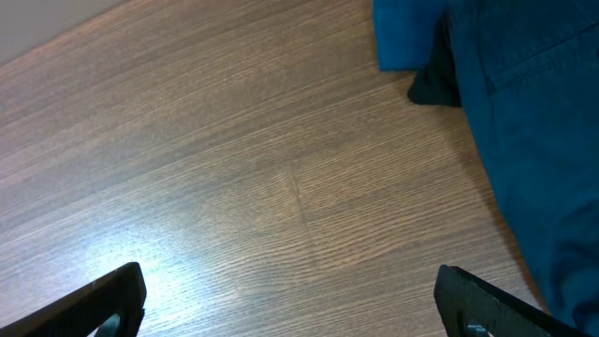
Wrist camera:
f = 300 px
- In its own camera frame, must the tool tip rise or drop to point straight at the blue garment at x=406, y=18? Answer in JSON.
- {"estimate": "up"}
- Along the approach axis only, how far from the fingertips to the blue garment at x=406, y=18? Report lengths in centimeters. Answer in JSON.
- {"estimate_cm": 24.1}
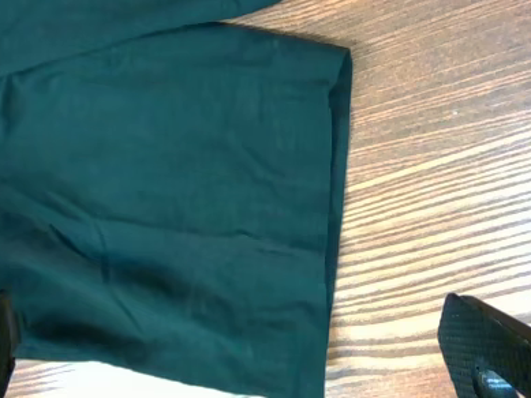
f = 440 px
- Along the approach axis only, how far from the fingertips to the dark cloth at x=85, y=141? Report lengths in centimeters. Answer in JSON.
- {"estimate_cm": 26.0}
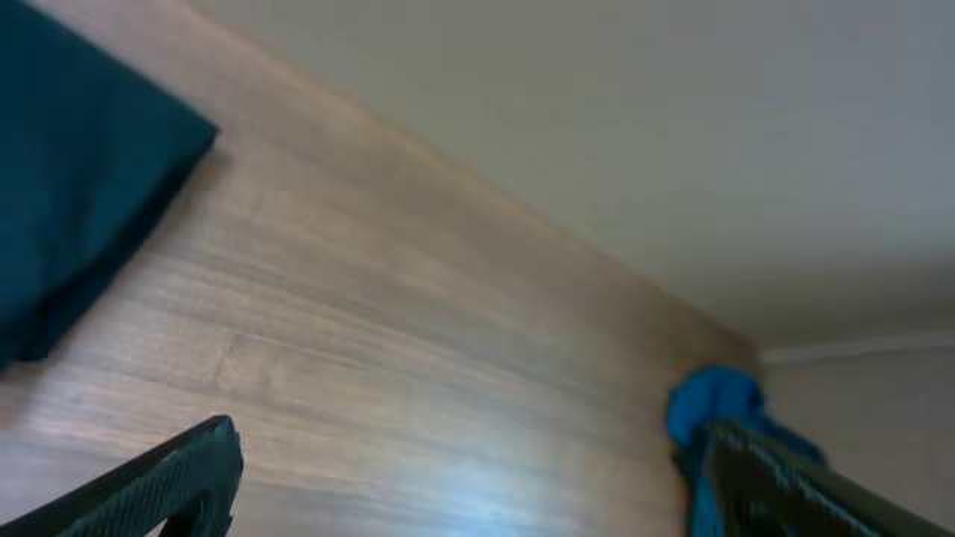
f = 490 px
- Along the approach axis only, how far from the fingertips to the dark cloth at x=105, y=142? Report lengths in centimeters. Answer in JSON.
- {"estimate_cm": 25.3}
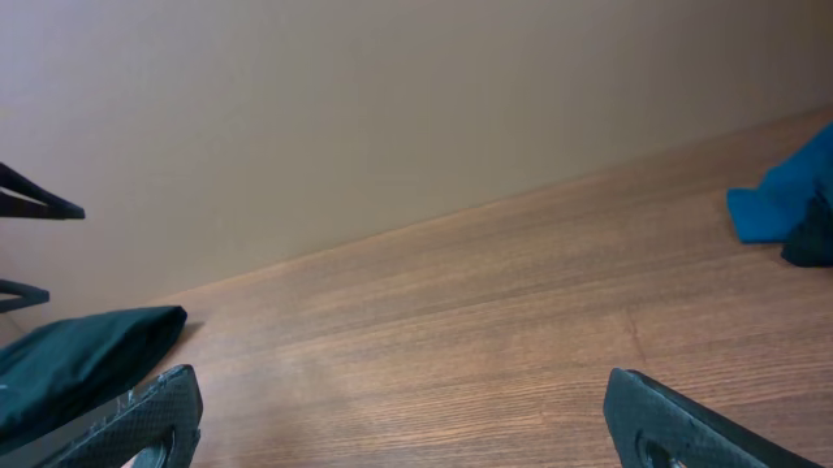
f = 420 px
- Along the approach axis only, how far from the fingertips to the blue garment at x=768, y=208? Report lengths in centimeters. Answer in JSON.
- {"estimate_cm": 27.7}
